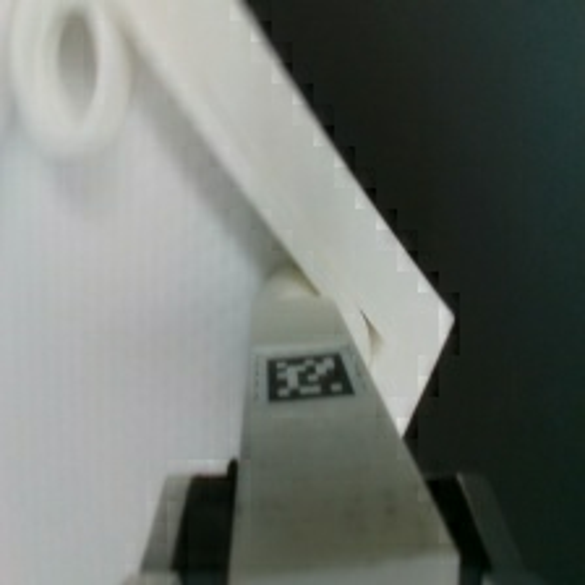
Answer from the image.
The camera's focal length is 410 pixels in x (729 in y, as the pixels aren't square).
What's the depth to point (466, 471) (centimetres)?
20.3 centimetres
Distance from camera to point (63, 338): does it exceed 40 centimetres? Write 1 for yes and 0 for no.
0
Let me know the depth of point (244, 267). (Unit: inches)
7.2 inches
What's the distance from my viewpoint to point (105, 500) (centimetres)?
19.1 centimetres
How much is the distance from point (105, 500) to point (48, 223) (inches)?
2.9 inches
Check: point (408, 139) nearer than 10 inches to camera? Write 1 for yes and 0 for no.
1
